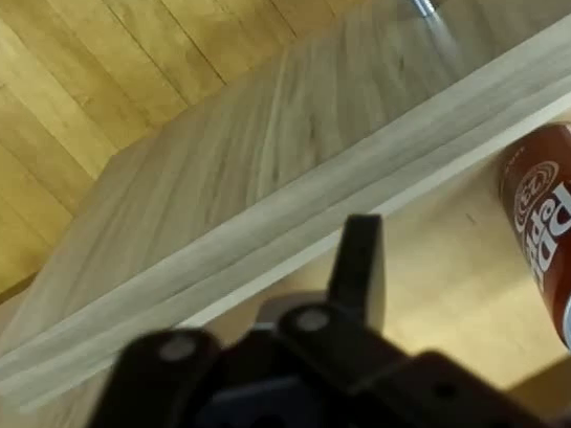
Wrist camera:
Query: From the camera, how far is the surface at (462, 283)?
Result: 0.35 m
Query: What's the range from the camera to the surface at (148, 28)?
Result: 1.02 m
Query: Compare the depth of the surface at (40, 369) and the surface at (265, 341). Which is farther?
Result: The surface at (40, 369)
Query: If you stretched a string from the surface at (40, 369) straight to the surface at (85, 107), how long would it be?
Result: 0.88 m
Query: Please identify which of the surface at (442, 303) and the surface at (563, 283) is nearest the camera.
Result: The surface at (563, 283)
